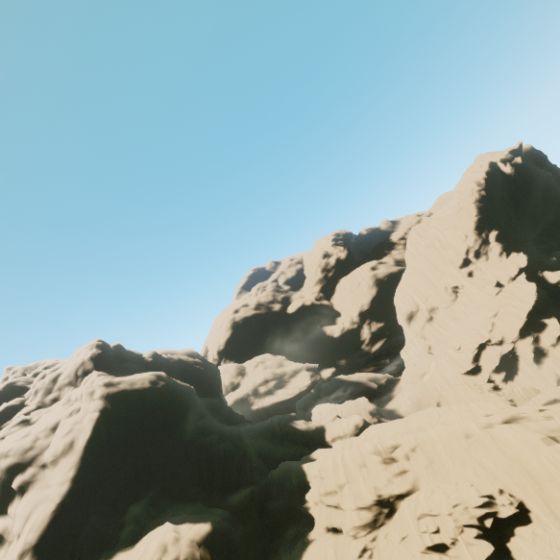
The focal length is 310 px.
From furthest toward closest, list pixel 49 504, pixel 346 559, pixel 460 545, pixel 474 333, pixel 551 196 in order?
1. pixel 551 196
2. pixel 474 333
3. pixel 49 504
4. pixel 346 559
5. pixel 460 545

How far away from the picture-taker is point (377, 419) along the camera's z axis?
2552 inches

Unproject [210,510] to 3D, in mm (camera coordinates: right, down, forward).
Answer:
(-6392, 21111, 28515)

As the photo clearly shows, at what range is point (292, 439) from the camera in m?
48.0

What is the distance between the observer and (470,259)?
208 ft

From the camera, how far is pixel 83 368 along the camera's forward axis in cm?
4403

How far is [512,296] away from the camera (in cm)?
5372

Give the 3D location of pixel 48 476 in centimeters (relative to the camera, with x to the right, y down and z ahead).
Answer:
(-2208, 1873, 2909)

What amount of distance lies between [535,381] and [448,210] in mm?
38123

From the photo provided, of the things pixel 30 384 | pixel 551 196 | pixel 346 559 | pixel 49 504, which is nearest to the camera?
pixel 346 559

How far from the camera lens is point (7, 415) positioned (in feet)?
137

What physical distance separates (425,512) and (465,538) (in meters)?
2.57

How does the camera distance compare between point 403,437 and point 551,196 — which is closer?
point 403,437

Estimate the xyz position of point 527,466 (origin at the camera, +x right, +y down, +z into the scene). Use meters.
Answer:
(14.64, 11.02, 18.89)

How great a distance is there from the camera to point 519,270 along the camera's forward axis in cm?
5547

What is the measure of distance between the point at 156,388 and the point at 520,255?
6414cm

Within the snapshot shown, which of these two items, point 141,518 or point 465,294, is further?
point 465,294

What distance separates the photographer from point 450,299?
6997 cm

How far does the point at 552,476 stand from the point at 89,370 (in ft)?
163

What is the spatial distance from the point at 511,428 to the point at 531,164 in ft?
203

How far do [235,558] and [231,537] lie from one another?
1389 mm

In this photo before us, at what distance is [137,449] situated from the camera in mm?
32742

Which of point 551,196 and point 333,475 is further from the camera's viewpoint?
point 551,196
